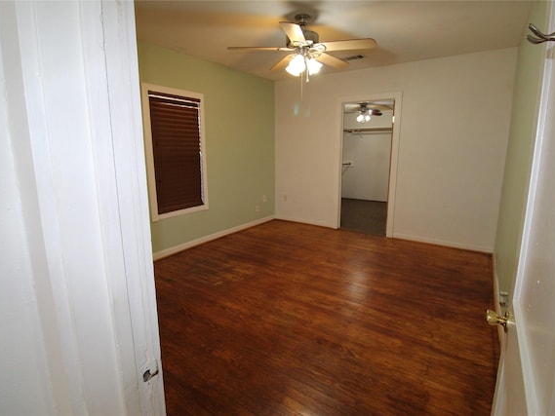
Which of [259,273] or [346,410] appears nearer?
[346,410]

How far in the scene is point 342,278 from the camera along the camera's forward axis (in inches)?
115

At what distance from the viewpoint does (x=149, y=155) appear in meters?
3.29

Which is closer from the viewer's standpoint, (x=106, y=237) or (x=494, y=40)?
(x=106, y=237)

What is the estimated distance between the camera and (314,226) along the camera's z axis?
4.88 meters

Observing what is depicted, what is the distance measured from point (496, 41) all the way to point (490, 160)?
4.28ft

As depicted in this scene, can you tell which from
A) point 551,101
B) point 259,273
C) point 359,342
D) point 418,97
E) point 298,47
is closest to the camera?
point 551,101

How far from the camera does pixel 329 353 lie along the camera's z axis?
1.86m

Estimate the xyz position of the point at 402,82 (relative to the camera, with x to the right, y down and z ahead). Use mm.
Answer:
(1724, -1733, 3842)

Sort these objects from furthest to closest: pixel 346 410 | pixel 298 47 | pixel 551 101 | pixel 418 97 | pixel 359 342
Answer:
pixel 418 97 > pixel 298 47 > pixel 359 342 > pixel 346 410 > pixel 551 101

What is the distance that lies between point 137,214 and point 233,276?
2559 millimetres

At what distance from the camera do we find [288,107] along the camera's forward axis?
16.1ft

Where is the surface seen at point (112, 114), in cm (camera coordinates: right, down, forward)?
(-29, -17, 51)

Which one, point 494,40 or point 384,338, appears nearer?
point 384,338

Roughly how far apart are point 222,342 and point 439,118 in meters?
3.68

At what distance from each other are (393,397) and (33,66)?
192 centimetres

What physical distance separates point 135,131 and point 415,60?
418 cm

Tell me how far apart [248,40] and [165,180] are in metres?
1.88

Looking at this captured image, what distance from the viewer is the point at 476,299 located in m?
2.48

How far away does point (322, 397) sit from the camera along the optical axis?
1.53m

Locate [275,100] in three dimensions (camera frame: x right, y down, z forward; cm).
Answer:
(-3, -190, 502)

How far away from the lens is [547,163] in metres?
0.61

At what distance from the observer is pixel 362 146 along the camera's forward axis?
736 centimetres
